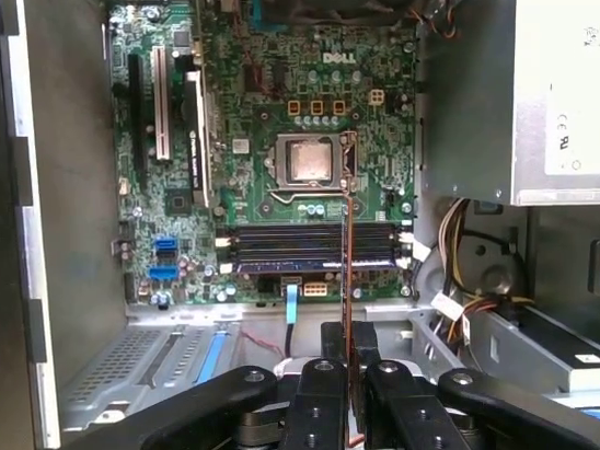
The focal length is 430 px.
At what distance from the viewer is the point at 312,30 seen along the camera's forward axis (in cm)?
34.6

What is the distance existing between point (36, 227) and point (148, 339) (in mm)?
163

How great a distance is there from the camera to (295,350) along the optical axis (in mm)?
397

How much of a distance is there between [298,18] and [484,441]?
272mm

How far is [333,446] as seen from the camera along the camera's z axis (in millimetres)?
81

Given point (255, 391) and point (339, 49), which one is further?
point (339, 49)

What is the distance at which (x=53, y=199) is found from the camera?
264 mm

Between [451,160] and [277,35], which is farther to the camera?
[277,35]

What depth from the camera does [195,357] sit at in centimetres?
31.3

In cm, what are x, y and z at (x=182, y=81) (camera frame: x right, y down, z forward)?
(-9.2, -11.3, 34.1)

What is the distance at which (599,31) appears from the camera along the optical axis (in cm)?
21.3

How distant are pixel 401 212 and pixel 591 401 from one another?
188 millimetres

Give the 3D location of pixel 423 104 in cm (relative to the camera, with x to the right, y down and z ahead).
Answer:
(10.5, -10.3, 36.3)

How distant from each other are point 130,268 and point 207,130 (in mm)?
150

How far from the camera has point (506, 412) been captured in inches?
3.77

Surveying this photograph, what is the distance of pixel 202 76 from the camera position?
0.279 meters

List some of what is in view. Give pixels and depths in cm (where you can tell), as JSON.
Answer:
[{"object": "ram", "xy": [348, 272]}, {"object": "green board", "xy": [256, 96], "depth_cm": 35.1}, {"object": "square socket", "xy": [310, 159], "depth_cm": 35.3}]

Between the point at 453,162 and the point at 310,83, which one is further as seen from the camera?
the point at 310,83
